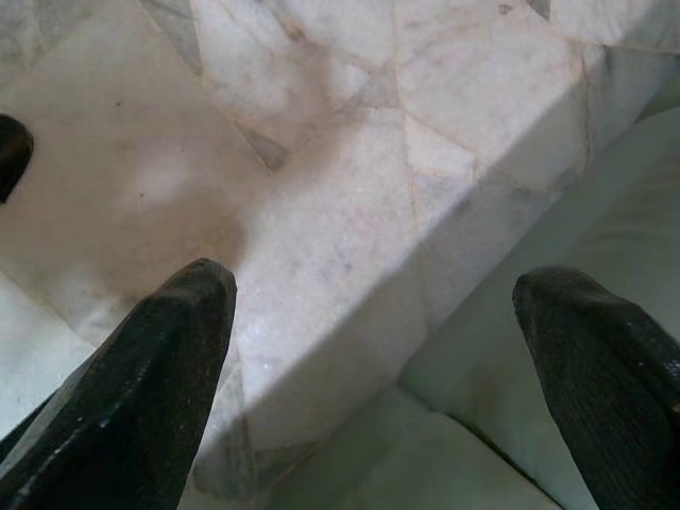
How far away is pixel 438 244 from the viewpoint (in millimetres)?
718

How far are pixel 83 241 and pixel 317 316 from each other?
34.4cm

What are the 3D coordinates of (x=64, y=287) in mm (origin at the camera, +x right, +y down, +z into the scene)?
(-372, 52, 587)

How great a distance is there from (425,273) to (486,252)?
0.386ft

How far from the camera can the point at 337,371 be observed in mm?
684

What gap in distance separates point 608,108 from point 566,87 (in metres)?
0.101

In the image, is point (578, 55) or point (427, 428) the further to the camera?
point (578, 55)

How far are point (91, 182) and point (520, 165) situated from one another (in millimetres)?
677

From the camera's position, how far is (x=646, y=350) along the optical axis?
0.210ft

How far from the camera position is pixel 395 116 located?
69.2cm

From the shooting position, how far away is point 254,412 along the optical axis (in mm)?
658

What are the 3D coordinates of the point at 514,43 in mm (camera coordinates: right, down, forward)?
(303, -356, 749)

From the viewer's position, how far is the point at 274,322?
25.99 inches

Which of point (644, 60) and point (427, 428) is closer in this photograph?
point (427, 428)

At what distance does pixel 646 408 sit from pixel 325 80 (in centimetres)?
66.8

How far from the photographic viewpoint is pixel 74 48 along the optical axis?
582 mm

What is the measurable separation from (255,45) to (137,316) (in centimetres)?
65.1

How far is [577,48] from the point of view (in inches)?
31.10

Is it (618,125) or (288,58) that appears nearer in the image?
(288,58)

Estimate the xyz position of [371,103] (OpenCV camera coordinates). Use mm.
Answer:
(50, -228, 682)

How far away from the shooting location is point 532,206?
2.523 ft

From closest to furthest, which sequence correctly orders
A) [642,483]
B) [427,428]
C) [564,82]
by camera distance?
[642,483], [427,428], [564,82]

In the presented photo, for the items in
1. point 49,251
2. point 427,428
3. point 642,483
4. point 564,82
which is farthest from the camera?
point 564,82
